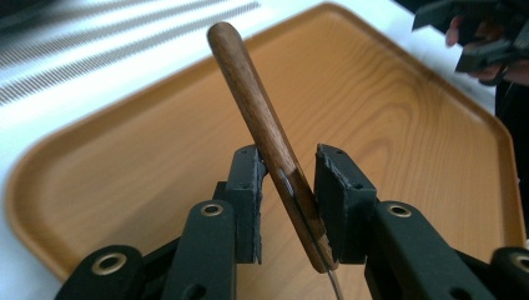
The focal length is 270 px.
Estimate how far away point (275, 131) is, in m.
0.093
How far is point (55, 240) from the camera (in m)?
0.107
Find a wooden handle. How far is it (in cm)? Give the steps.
Pixel: (250, 100)
Opposite edges: (217, 24), (330, 269)
Span in the image = sqrt((330 - 217)**2 + (269 - 24)**2) = 270 px
Real span ~ 9.1 cm
Distance = focal length * real span / span in the image = 270 * 9.1 / 270 = 9.1 cm
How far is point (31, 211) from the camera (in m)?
0.109
